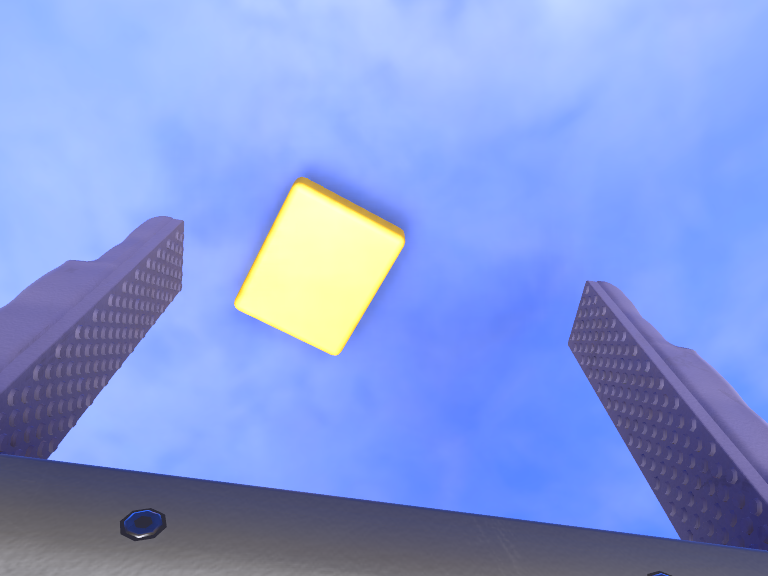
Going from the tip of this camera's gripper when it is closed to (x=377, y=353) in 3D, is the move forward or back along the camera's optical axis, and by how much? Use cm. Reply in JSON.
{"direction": "forward", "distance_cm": 5.2}

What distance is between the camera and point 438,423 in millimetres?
272

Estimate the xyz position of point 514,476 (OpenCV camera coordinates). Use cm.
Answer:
(5.8, 8.3, 28.3)

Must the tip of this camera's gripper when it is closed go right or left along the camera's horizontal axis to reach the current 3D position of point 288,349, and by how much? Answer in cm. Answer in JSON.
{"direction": "left", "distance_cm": 3.8}

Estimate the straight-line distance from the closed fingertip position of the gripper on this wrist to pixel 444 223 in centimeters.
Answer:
4.5

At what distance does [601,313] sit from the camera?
0.621ft

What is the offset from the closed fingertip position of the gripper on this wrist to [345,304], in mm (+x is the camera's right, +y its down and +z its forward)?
(-14, 7, 28)

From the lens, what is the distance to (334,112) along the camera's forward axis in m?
0.22

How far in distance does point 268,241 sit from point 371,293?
0.04 m

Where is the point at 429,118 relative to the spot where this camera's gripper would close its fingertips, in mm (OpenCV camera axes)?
(16, -58, 17)

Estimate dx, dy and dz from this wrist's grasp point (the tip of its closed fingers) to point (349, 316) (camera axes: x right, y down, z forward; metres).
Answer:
(-0.013, 0.012, 0.030)

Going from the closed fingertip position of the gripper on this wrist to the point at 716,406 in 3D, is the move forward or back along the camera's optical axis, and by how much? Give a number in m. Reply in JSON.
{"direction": "back", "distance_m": 0.071}

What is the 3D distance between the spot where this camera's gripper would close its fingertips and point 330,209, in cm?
3.5

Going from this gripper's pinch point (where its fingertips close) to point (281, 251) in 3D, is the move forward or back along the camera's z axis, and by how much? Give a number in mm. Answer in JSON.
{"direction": "forward", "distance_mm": 20}

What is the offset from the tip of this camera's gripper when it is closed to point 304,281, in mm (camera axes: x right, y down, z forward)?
(-29, -1, 25)

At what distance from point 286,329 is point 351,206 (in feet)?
0.17

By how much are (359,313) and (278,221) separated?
4.5cm

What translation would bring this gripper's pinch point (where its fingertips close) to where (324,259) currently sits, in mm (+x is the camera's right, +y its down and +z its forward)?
(-21, -9, 22)

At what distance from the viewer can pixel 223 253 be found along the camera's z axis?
0.800 ft

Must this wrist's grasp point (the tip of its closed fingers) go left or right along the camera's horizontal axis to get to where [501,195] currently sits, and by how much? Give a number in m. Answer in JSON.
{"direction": "right", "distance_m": 0.043}
